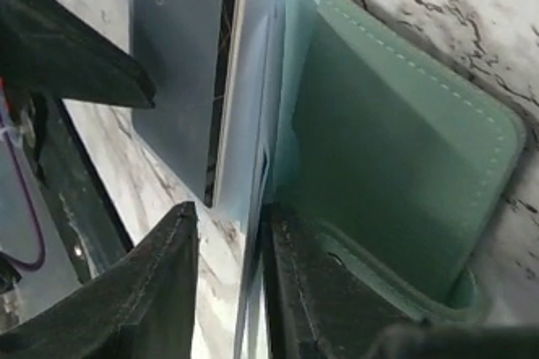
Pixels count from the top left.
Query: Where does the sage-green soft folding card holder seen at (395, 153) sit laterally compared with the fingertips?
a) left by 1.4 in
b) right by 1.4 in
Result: b) right by 1.4 in
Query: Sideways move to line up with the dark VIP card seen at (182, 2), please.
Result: Left by 0.6 in.
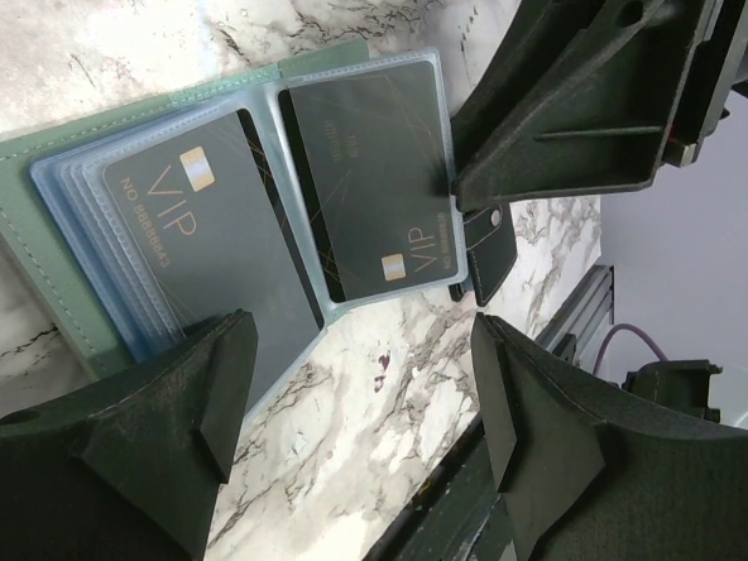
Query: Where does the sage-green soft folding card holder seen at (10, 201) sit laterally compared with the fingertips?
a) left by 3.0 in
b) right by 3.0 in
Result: a) left by 3.0 in
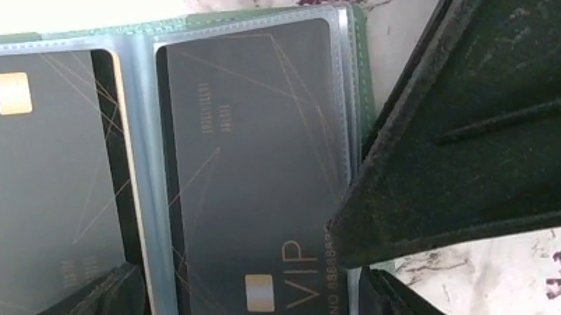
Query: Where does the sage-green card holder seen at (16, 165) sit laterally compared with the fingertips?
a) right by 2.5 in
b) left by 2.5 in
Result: b) left by 2.5 in
